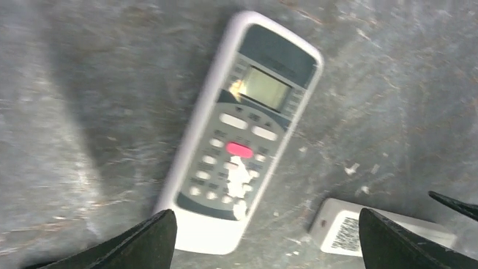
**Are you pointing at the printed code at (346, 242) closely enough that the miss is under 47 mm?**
no

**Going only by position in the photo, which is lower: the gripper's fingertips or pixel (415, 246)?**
pixel (415, 246)

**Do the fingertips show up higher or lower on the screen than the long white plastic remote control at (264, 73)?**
lower

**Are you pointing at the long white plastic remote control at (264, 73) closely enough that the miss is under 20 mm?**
no

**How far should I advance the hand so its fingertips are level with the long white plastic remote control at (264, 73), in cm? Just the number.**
6.0

